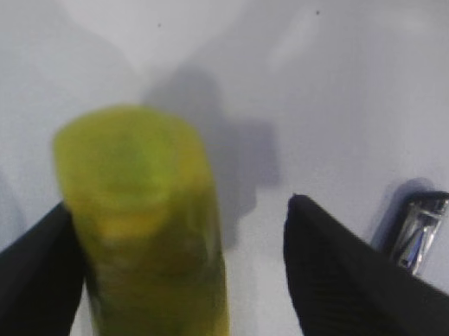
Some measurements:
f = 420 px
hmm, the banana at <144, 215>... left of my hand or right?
left
